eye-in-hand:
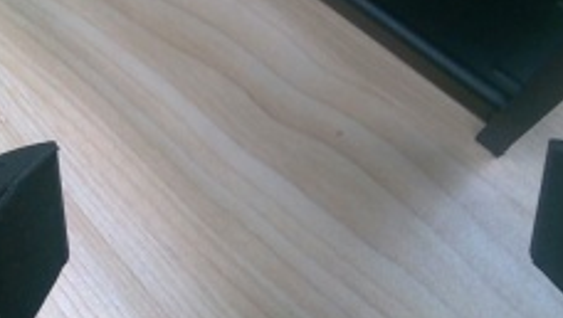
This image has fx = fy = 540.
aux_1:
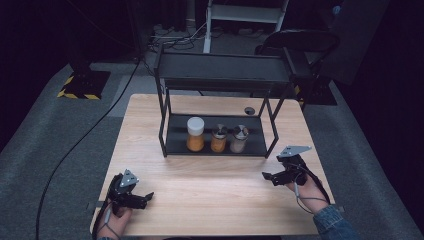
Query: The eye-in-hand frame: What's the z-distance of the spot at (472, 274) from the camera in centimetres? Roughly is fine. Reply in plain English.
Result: 18 cm from the camera.
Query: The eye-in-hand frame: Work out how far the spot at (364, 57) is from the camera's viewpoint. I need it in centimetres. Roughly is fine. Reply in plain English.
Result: It's 20 cm away.
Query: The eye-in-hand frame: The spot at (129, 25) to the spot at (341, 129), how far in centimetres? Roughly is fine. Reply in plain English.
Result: I get 9 cm.
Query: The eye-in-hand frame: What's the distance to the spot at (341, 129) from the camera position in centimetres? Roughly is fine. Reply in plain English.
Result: The spot at (341, 129) sits about 19 cm away.
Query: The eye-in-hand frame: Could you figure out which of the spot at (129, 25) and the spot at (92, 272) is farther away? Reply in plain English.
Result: I'd go with the spot at (129, 25).
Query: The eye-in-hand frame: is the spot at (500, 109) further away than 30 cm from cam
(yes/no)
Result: No
